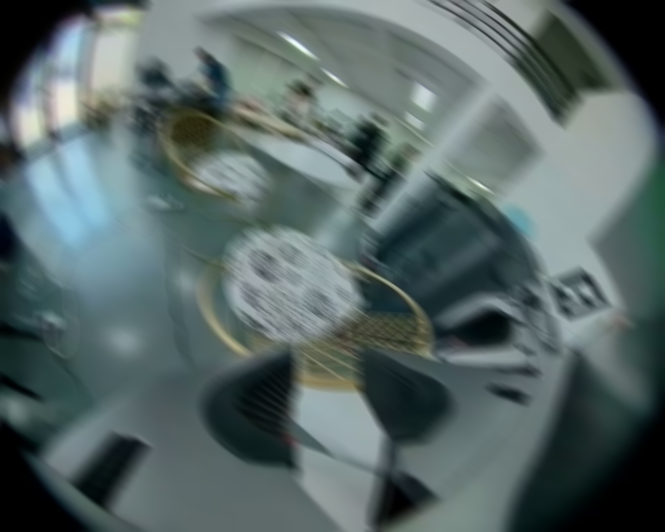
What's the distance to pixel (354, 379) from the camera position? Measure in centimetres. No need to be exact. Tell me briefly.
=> It's 17 centimetres away.
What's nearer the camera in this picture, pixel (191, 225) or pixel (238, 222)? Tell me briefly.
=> pixel (191, 225)
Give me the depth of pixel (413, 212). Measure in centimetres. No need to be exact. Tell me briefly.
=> It's roughly 118 centimetres from the lens.
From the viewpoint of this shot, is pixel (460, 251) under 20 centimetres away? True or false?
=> False
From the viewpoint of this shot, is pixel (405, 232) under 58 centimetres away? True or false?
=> False
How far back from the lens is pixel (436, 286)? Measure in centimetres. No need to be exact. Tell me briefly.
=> Maybe 54 centimetres.
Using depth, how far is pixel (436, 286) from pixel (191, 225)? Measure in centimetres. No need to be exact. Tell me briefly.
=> ~151 centimetres
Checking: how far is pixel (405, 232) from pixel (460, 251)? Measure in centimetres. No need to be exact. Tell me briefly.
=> Just about 79 centimetres.
